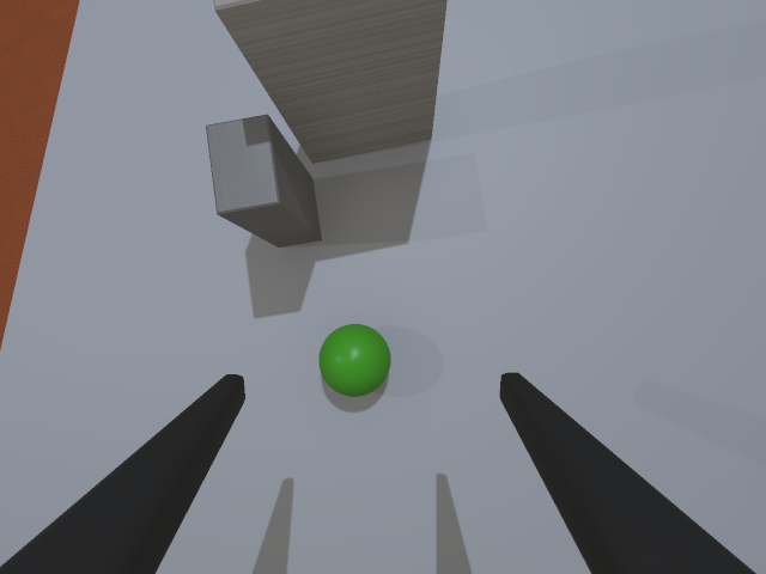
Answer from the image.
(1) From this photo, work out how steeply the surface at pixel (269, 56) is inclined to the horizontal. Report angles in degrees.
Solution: around 90°
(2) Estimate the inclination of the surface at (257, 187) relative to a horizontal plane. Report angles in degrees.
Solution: around 0°
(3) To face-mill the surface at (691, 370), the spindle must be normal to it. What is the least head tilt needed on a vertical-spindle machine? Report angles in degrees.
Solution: around 0°
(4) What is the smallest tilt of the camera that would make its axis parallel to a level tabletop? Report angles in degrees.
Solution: around 85°
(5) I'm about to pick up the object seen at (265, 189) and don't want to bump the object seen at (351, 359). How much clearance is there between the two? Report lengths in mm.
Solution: around 54 millimetres
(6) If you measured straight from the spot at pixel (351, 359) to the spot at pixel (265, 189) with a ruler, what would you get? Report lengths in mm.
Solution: around 95 millimetres
